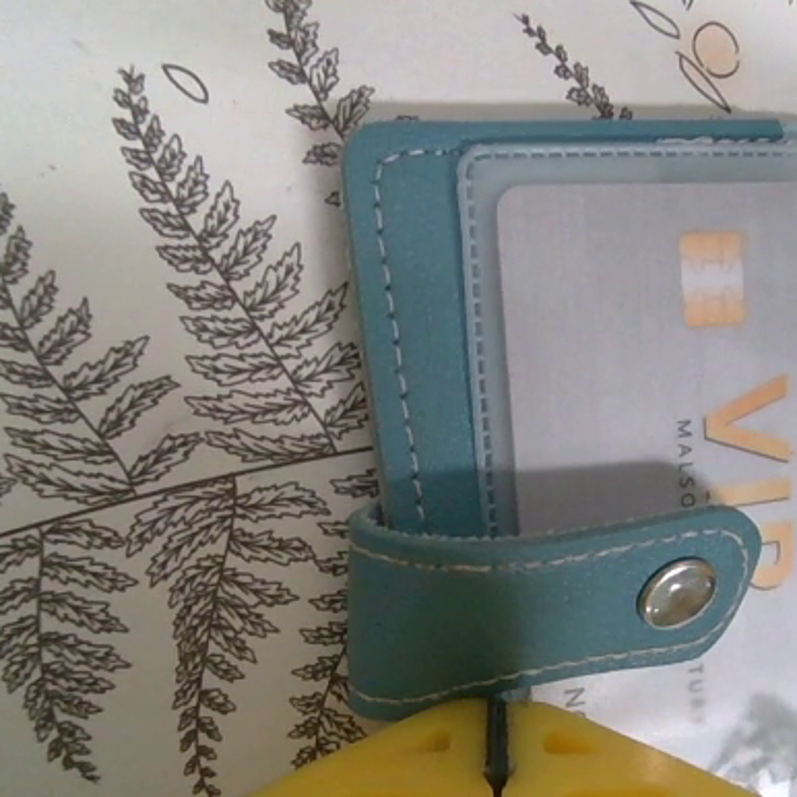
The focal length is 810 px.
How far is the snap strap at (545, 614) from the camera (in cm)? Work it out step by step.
Actual size ≈ 4.5 cm
Edge pixels: (347, 614), (734, 614)
Size in the image = 734 - 347 = 387 px
Depth = focal length × actual size / size in the image = 810 × 4.5 / 387 = 9.4 cm
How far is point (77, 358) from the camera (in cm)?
8.2
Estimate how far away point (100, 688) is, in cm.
8.3
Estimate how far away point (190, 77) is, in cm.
8.5
